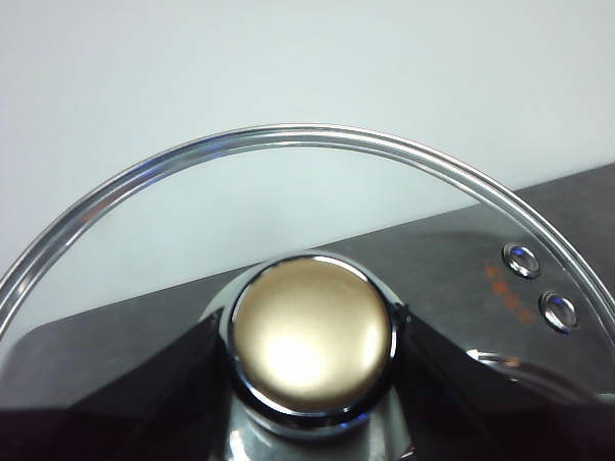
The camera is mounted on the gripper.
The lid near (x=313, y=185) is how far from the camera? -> approximately 80.2 cm
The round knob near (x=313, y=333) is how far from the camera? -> approximately 9.8 cm
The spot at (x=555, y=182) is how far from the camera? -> approximately 95.1 cm
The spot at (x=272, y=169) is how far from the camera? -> approximately 76.9 cm
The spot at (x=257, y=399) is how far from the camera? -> approximately 9.2 cm
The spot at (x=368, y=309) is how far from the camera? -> approximately 10.1 cm
